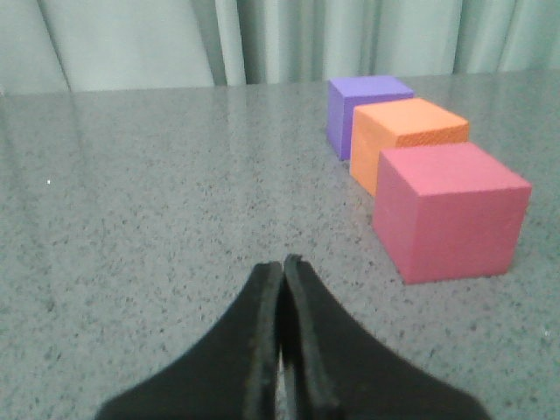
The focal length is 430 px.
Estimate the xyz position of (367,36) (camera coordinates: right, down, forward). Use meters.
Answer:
(0.127, -0.225, 0.630)

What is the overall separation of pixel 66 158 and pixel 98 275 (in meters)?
0.19

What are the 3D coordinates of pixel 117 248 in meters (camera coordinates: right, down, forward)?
(-0.104, 0.037, 0.276)

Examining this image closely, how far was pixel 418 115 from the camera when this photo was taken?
30.8 centimetres

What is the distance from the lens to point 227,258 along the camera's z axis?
0.866 ft

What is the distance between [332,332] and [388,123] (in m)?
0.24

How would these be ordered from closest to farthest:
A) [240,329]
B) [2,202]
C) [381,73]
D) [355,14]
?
1. [240,329]
2. [2,202]
3. [355,14]
4. [381,73]

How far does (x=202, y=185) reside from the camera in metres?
0.35

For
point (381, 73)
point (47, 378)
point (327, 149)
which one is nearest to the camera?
point (47, 378)

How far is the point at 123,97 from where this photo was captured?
1.873 ft

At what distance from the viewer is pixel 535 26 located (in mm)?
626

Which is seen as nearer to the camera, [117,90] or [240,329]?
[240,329]

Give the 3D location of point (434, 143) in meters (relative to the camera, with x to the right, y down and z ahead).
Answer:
(0.104, -0.032, 0.291)

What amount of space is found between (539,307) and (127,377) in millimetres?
206

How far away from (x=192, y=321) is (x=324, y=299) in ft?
0.47

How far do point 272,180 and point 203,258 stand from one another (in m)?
0.11

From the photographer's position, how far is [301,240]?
0.28m

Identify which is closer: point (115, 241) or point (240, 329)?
point (240, 329)

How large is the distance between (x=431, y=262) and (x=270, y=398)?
182mm

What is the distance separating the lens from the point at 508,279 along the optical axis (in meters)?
0.24

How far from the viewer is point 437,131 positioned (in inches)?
11.33

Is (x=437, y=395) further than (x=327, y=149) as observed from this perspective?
No

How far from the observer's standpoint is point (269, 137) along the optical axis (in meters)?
0.44
